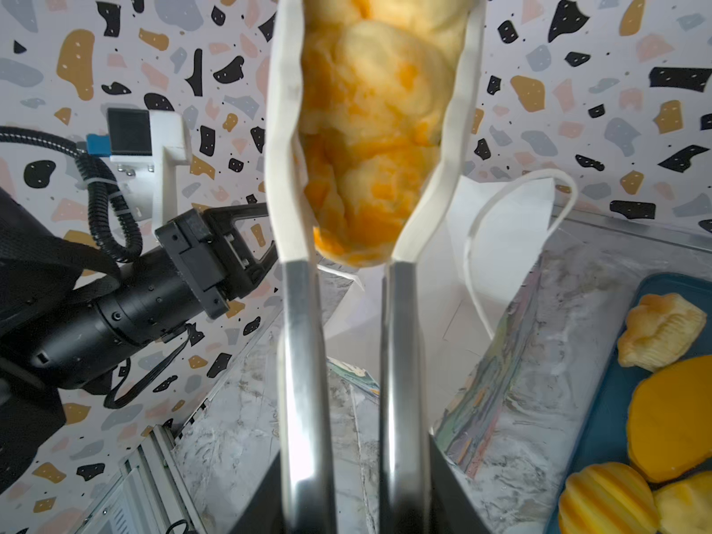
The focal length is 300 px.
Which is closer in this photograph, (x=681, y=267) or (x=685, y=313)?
(x=685, y=313)

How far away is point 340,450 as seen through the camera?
445 mm

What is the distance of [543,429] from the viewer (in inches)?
14.51

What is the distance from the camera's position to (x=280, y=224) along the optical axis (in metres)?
0.068

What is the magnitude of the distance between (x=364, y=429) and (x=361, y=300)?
27.8cm

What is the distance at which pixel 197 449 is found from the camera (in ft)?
1.769

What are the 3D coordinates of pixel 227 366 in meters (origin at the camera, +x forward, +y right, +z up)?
(0.678, -0.289, -0.210)

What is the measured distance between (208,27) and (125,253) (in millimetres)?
433

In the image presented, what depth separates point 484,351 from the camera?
0.196m

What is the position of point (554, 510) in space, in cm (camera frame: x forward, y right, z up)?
(32.1, 21.3, -24.4)

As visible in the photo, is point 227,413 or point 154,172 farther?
point 227,413

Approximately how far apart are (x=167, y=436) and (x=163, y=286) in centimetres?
54.2

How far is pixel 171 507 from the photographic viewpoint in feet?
1.628

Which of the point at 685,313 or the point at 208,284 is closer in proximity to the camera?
the point at 208,284

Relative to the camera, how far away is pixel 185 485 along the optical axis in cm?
50.9

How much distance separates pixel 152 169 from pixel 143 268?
0.217 ft

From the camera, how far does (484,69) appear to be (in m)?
0.455
